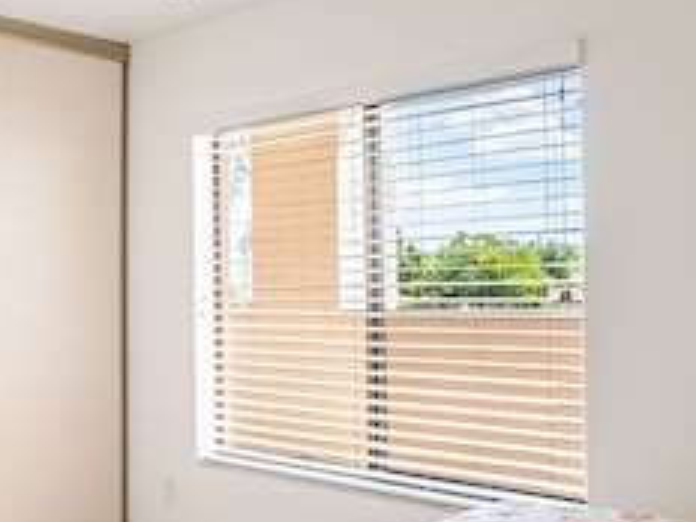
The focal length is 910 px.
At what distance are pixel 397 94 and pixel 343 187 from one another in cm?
46

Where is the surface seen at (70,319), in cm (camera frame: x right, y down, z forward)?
(-125, 26, 406)

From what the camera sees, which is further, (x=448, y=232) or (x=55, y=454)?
(x=55, y=454)

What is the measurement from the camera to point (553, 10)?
2.89m

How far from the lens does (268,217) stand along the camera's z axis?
3908mm

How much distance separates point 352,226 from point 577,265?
0.98 meters

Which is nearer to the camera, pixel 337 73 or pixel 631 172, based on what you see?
pixel 631 172

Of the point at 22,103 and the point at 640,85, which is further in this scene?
the point at 22,103

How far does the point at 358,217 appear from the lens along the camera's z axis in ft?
11.7

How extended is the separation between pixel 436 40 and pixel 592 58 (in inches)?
23.6

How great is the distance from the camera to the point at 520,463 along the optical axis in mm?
3076

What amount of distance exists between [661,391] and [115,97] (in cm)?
283

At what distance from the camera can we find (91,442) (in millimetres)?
4130

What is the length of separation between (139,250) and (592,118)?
2289 mm

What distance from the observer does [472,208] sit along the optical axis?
3.21 m

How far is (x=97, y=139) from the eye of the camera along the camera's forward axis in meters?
4.21

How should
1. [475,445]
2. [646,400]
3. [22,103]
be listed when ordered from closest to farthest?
1. [646,400]
2. [475,445]
3. [22,103]

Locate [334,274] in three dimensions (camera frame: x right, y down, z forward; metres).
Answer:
(-0.06, 0.05, 3.66)

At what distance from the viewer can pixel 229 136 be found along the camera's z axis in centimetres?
400

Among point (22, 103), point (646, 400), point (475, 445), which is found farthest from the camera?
point (22, 103)

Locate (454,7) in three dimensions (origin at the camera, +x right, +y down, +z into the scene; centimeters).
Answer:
(36, -86, 314)

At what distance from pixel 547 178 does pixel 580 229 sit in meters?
0.21

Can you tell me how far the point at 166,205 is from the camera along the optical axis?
4.14m
